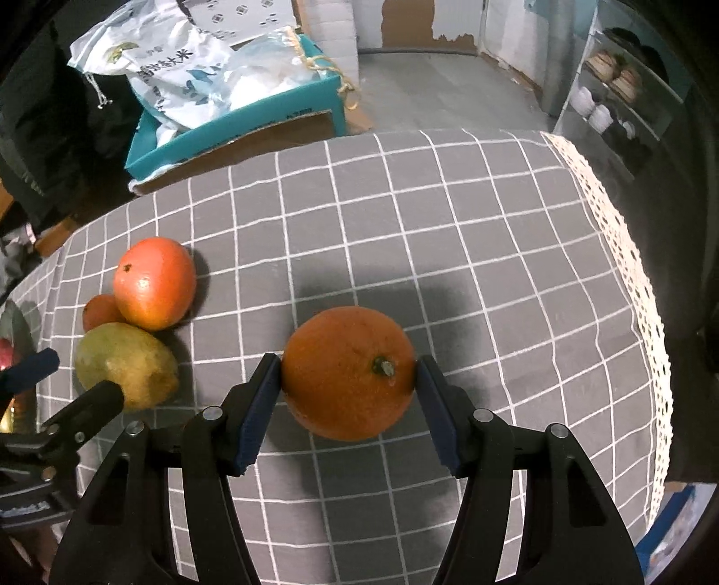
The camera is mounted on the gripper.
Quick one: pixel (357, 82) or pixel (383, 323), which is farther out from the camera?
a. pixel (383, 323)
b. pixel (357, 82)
b

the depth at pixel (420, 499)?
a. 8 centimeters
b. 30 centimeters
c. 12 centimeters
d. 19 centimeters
c

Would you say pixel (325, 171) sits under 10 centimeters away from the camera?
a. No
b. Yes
a

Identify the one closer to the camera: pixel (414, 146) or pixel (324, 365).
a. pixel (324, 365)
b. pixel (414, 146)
a

